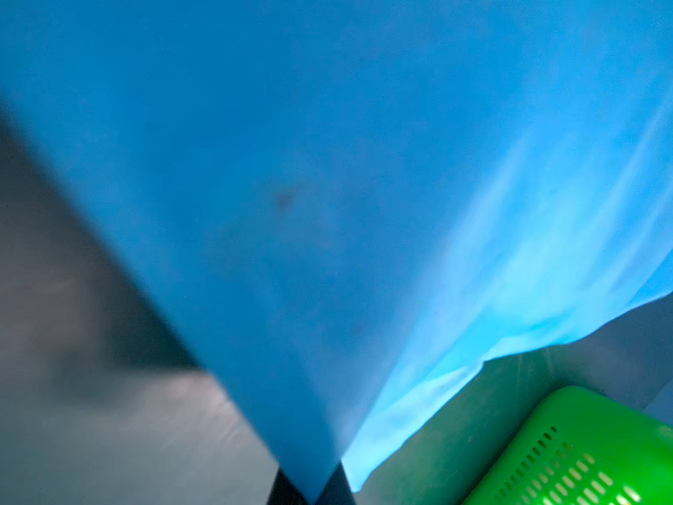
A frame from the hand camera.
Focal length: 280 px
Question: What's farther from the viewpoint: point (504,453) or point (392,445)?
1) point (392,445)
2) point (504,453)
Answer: 2

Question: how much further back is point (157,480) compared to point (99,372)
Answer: 0.023 m

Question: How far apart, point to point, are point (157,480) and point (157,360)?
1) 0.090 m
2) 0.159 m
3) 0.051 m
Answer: 3

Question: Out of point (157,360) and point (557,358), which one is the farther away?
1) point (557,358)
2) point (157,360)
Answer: 1

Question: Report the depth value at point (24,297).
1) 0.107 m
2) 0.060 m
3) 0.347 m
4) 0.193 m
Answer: 2

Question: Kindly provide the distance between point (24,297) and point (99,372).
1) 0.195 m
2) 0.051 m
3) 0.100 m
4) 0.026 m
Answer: 4

